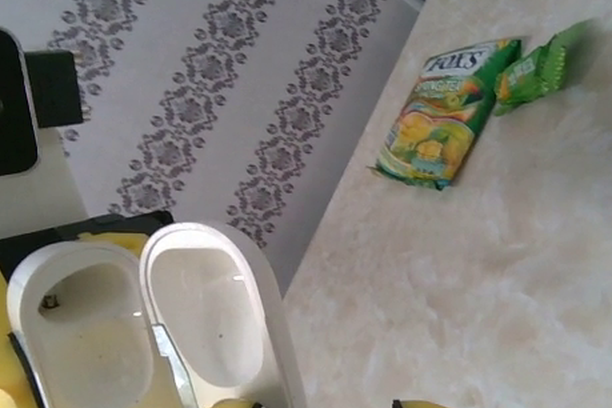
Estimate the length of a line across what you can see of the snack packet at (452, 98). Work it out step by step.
Actual span ≈ 14.6 cm
Opposite edges: (408, 183), (481, 43)
Span in the image = √((481 - 408)² + (183 - 43)²) = 158 px
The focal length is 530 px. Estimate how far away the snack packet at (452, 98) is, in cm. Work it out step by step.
Distance = focal length × actual span / span in the image = 530 × 14.6 / 158 = 49.0 cm
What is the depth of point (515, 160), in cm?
40.1
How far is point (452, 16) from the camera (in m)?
0.598
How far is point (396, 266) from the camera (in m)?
0.482
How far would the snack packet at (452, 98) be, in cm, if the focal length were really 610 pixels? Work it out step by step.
Distance = focal length × actual span / span in the image = 610 × 14.6 / 158 = 56.4 cm
